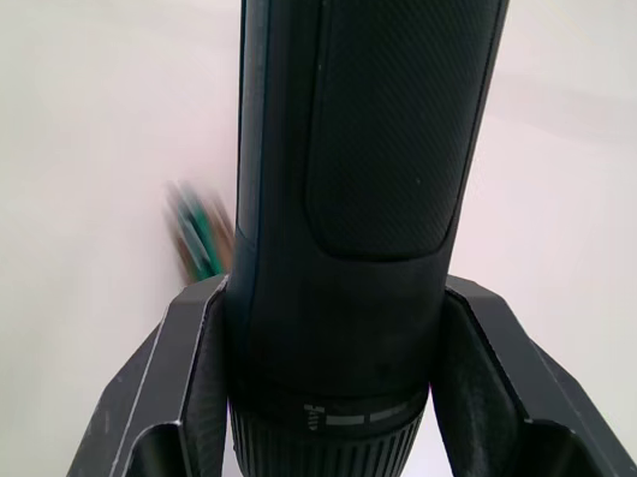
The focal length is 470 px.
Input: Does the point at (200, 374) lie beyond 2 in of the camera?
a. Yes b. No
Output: a.
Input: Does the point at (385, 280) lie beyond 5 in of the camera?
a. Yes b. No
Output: b.
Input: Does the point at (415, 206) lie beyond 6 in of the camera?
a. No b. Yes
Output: a.
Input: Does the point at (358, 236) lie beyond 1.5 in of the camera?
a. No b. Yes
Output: b.
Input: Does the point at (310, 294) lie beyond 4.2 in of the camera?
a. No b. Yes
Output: a.
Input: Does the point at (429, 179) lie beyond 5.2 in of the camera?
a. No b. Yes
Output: a.
